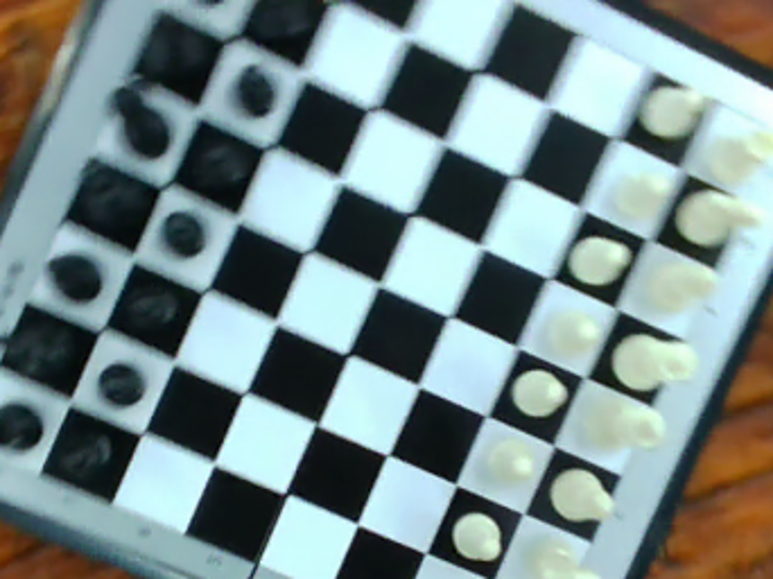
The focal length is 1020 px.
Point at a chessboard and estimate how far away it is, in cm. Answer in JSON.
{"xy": [392, 229], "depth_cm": 30.0}
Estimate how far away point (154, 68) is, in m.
0.290
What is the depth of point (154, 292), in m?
0.295
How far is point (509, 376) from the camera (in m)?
0.305
